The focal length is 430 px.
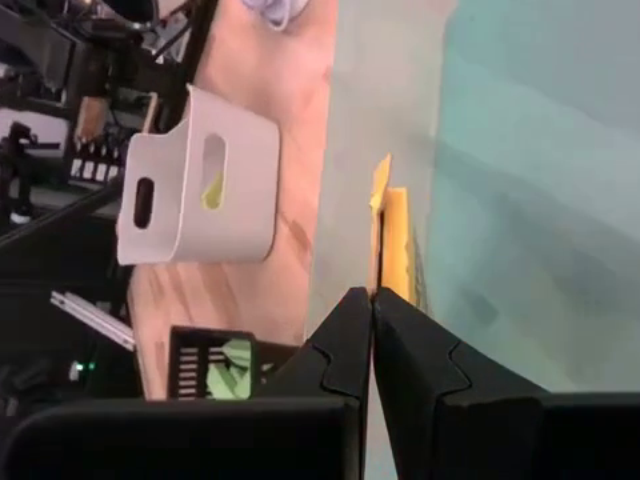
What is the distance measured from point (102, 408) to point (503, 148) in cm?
20.5

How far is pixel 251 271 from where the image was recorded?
0.390m

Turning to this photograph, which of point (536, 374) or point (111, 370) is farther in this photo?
point (111, 370)

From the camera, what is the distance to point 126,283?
0.726 m

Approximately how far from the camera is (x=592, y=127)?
0.170m

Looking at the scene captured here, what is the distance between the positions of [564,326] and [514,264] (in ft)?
0.110

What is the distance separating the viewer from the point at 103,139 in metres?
1.660

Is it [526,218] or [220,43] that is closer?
[526,218]

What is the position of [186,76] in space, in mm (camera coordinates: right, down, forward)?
(-175, -214, 573)

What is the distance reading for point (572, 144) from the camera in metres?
0.176

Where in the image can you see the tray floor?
[552,187]

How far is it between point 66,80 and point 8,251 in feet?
0.867

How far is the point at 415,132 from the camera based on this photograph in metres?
0.242

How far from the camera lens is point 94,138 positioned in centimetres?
164.2

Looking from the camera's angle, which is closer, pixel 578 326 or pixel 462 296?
pixel 578 326

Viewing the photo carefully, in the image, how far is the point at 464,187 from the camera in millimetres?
217

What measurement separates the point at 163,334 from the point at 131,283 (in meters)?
0.199

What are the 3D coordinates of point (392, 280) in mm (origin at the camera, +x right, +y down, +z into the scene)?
(19, 11, 113)
